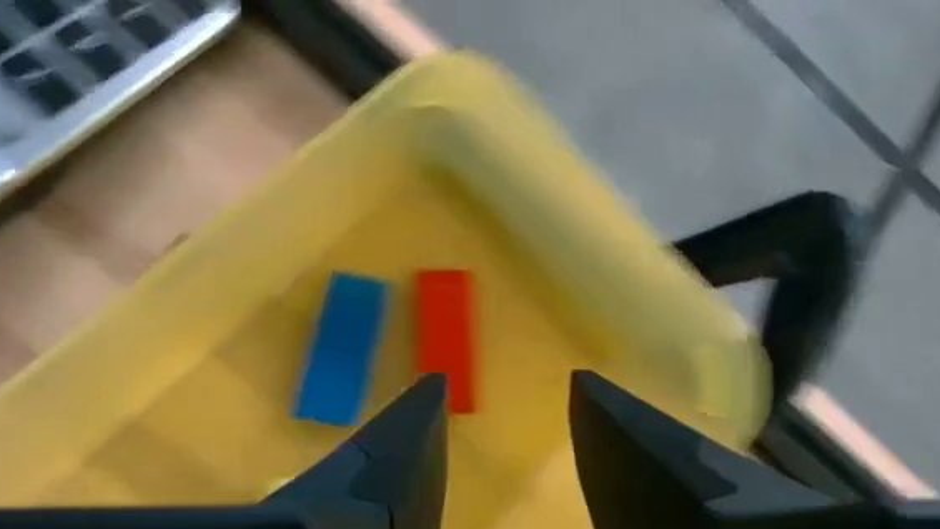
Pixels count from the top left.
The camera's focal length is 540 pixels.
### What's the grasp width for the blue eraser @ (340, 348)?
Roughly 0.8 inches

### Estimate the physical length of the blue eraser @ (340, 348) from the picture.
Roughly 1.9 inches

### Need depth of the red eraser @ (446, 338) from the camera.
Roughly 7.1 inches

